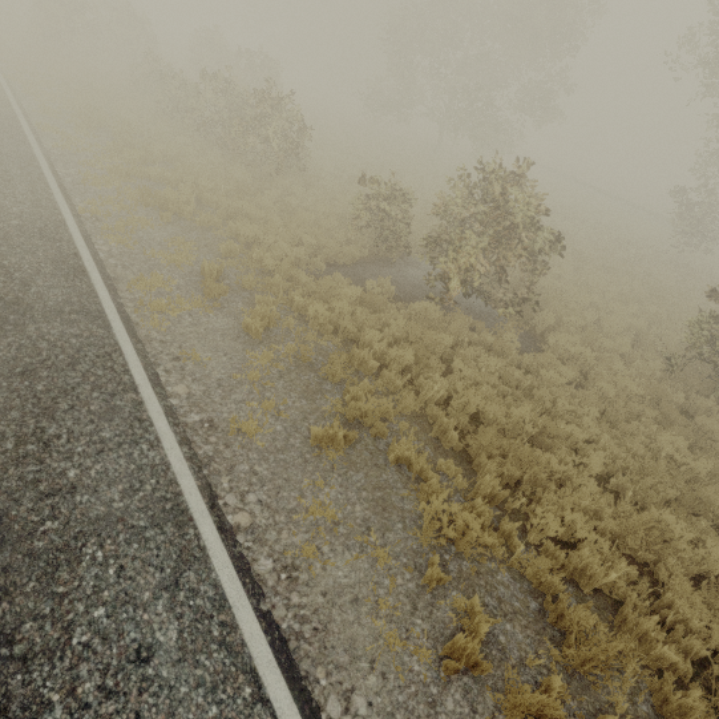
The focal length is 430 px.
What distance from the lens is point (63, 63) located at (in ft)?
68.8

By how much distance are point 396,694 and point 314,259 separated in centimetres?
941

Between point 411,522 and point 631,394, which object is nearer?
point 411,522

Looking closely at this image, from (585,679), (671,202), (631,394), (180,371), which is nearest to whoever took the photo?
(585,679)

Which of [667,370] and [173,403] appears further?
[667,370]

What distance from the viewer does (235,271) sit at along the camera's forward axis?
32.0ft

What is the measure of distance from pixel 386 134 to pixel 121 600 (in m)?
35.0

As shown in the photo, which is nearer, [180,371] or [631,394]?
[180,371]

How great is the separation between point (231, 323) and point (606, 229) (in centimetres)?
2435

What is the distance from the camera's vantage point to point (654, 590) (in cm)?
581

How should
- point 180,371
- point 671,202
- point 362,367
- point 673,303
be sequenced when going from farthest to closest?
1. point 671,202
2. point 673,303
3. point 362,367
4. point 180,371

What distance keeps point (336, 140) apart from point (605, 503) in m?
23.8

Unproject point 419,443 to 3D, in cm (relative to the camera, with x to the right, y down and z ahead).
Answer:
(97, 133, 679)

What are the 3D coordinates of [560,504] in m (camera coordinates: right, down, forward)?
(3.03, 2.17, 6.30)

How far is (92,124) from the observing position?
15371 mm

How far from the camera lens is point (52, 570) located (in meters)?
3.94

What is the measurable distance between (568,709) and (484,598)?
119 cm

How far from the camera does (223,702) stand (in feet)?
11.5

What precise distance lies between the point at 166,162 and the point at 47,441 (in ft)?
42.6

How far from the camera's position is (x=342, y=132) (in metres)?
29.3

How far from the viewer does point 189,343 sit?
7.31m

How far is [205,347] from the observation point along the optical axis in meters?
7.33

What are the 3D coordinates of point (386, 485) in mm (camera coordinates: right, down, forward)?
(379, 1743, 5901)
